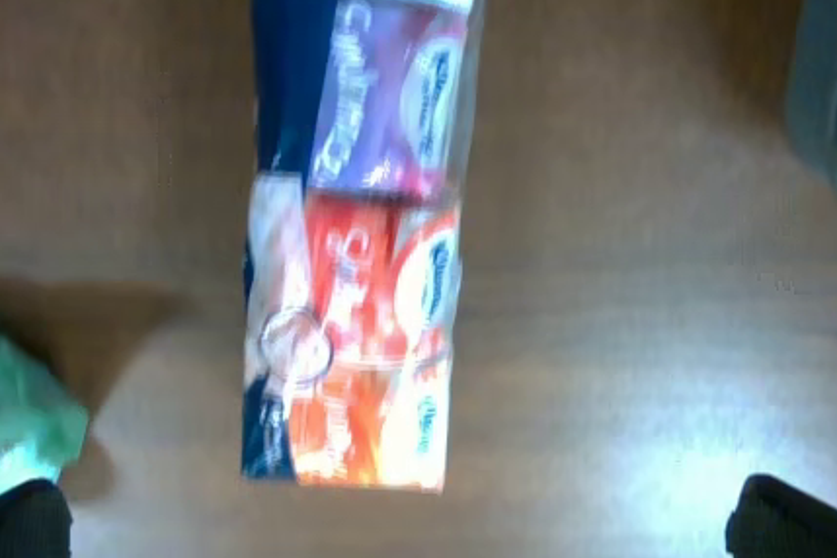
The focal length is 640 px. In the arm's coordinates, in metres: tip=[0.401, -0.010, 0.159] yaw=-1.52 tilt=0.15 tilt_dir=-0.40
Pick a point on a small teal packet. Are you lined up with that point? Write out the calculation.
Small teal packet: pixel (2, 422)
Going straight down, the gripper lands at: (396, 291)
Offset right in the image ≈ -0.139 m
Offset up in the image ≈ -0.052 m
Image right, in the arm's axes = (cos(yaw), sin(yaw)) = (cos(-1.52), sin(-1.52)) = (0.051, -0.999)
Image up, in the arm's axes = (-sin(yaw), cos(yaw)) = (0.999, 0.051)
Move = offset right * image right + offset up * image up = -0.139 * (0.051, -0.999) + (-0.052) * (0.999, 0.051) = (-0.059, 0.136) m
Target = tip + move = (0.401, -0.010) + (-0.059, 0.136) = (0.342, 0.126) m
Length of the move = sqrt((-0.059)^2 + 0.136^2) = 0.148 m
Lined up (within 0.02 m)? 0.148 >= 0.02, so no
